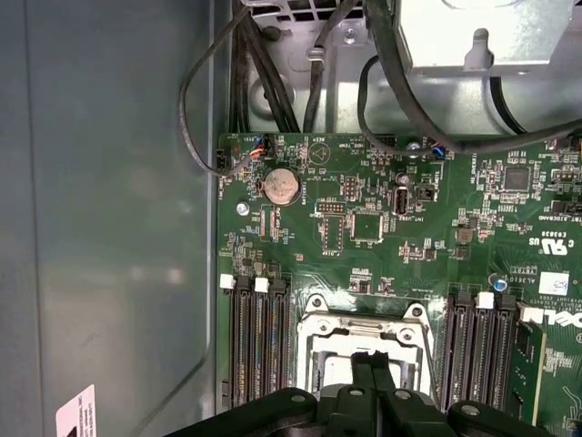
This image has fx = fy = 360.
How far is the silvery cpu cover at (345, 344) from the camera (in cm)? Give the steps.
Physical span ≈ 7.6 cm
Opposite edges: (297, 342), (433, 348)
Apparent span = √((433 - 297)² + (348 - 342)²) = 136 px
Depth = focal length × physical span / apparent span = 360 × 7.6 / 136 = 20.1 cm
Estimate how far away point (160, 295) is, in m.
0.166
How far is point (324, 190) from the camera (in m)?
0.203
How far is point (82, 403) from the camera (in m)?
0.121
